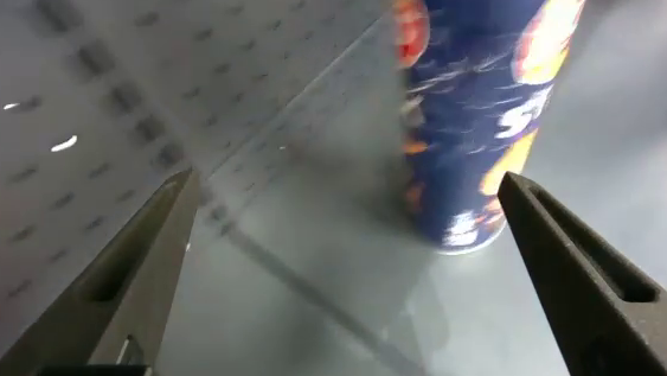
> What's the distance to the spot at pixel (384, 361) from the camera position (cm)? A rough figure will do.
24 cm
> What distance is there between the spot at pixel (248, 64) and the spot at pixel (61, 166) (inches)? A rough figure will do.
5 in
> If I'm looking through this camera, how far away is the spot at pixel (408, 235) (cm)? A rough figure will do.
28 cm
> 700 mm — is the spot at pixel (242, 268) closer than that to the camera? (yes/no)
yes
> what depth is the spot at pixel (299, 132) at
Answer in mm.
339 mm
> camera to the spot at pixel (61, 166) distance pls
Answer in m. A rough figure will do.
0.21 m
